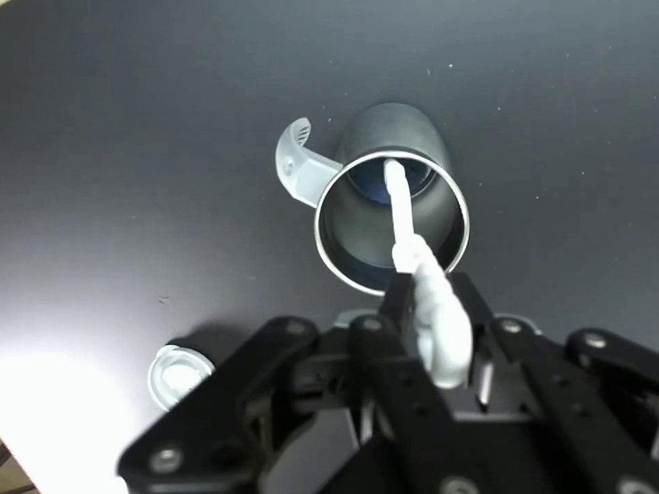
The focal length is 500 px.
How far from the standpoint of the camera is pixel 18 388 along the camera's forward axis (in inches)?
25.65

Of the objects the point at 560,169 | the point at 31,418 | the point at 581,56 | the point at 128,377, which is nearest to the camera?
the point at 581,56

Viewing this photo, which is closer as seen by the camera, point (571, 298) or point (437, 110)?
point (437, 110)

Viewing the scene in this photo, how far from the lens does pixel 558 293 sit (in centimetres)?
52.3

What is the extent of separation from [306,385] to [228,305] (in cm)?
47.7

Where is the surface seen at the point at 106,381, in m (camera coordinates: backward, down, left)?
(-0.631, 0.169, 0.278)

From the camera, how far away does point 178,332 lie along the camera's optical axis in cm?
59.3

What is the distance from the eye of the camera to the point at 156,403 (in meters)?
0.635

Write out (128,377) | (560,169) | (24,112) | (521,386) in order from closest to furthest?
(521,386), (560,169), (24,112), (128,377)

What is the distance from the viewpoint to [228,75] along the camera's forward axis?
48.3 cm

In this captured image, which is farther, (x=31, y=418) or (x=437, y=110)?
(x=31, y=418)

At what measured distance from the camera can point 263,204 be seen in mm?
525

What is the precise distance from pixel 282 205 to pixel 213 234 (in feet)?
0.275

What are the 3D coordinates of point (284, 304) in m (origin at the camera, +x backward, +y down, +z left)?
(-0.564, 0.064, 0.050)

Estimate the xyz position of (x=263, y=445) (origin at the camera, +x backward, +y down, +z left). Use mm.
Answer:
(-98, 39, 13)

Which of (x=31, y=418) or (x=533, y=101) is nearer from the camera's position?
(x=533, y=101)

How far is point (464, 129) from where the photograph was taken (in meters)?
0.475

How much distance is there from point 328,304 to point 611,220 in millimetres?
299

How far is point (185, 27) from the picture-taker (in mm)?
472

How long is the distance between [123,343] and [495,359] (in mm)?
575

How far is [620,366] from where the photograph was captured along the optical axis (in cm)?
10.9

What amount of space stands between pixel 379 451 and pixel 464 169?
1.424ft
